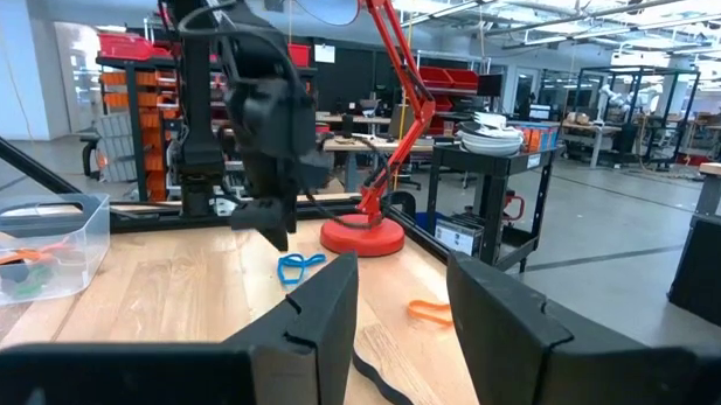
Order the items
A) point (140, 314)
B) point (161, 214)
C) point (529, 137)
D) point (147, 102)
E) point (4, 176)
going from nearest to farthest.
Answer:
point (140, 314) < point (161, 214) < point (529, 137) < point (147, 102) < point (4, 176)

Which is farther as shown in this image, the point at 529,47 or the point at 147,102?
the point at 529,47

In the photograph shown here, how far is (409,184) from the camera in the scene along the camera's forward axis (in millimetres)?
3636

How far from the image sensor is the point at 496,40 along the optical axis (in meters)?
5.517

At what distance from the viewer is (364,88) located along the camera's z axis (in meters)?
4.883

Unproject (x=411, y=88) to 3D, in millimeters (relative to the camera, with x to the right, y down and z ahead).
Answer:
(90, -199, 657)

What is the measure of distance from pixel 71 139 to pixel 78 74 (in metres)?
0.892

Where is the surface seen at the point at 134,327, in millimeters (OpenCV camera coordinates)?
(-240, 133, 402)

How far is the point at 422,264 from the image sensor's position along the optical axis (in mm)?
589

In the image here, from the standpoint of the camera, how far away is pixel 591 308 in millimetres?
2059

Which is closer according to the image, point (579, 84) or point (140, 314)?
point (140, 314)

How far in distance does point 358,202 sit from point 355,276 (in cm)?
74.0

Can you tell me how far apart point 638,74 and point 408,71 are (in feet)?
21.121

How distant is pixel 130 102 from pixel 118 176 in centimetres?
51.2

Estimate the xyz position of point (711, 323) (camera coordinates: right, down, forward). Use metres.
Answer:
(1.853, 0.642, 1.968)

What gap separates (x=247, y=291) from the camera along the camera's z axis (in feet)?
1.597

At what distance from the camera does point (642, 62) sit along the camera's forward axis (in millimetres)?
5568

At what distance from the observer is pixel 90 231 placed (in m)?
0.488

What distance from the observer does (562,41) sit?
546.8 centimetres

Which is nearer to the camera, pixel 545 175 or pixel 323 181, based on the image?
pixel 323 181

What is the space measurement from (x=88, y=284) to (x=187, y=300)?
0.443ft

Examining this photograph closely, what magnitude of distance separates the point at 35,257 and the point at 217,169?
0.298 m

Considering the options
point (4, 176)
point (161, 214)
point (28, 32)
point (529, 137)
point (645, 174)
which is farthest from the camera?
point (645, 174)
